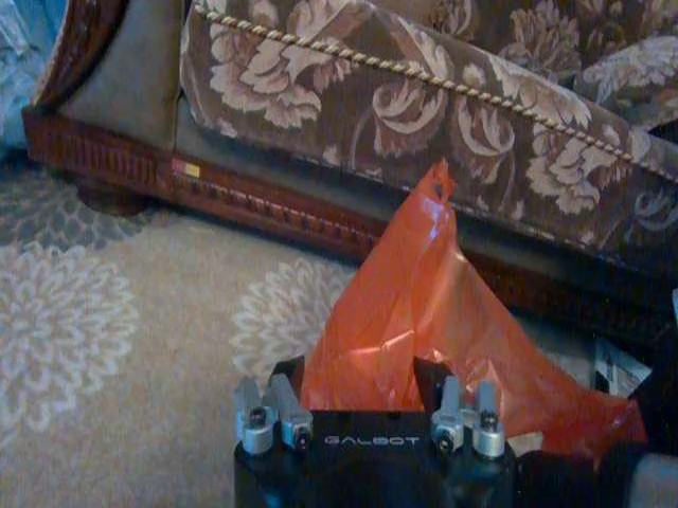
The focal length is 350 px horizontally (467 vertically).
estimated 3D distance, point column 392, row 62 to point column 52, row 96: 63.7 centimeters.
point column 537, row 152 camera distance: 67.6 centimeters.
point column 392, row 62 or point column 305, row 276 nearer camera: Point column 392, row 62.
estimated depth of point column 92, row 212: 76.6 centimeters.
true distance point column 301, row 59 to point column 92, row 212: 55.2 centimeters.
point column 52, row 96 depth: 64.7 centimeters.
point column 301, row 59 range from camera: 58.3 centimeters.
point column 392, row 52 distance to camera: 60.7 centimeters.
